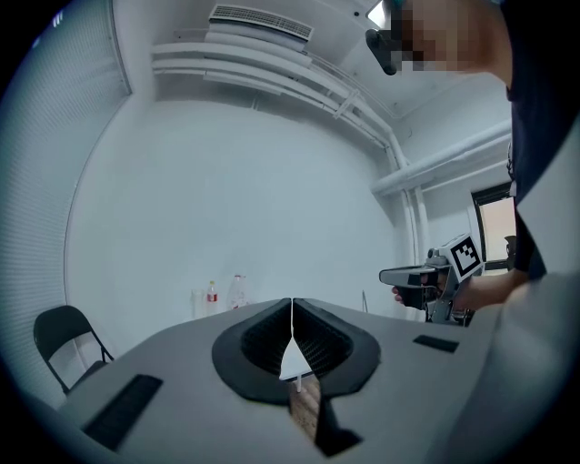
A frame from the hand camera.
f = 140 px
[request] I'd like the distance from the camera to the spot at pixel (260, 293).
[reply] 0.917 metres
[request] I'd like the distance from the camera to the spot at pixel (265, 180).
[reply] 1.078 metres
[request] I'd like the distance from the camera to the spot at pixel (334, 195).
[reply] 1.357 metres
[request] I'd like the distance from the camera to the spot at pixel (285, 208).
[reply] 1.109 metres
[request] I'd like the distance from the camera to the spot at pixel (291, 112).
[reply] 1.354 metres
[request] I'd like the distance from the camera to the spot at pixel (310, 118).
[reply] 1.465 metres
